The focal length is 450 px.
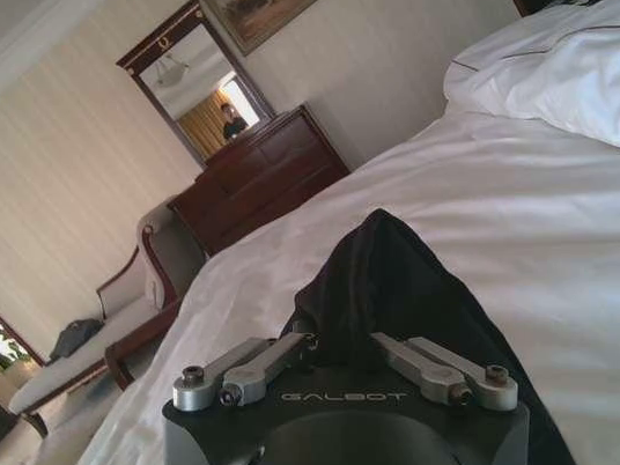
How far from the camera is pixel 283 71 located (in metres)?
3.283

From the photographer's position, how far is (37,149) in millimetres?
3513

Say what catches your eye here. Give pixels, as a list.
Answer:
- black clothes (386, 279)

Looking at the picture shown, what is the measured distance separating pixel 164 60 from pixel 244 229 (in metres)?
1.357

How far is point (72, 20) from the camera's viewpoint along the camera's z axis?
10.508ft

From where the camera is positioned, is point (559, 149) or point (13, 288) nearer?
point (559, 149)

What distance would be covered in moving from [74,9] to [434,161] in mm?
3252

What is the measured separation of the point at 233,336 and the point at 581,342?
2.072 feet

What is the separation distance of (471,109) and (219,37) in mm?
2483

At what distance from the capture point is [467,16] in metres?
3.126

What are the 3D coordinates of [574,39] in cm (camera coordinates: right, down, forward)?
(41.1, -30.0, 69.8)

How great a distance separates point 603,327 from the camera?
0.393 m

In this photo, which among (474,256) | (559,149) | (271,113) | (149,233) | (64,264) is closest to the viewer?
(474,256)

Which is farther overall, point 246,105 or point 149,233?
point 246,105

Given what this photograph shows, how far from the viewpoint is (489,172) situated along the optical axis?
2.523 feet

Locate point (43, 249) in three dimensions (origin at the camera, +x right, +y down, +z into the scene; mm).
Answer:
(-2242, 142, 3774)

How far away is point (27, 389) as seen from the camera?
336.3 centimetres

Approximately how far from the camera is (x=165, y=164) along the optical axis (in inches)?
138.85
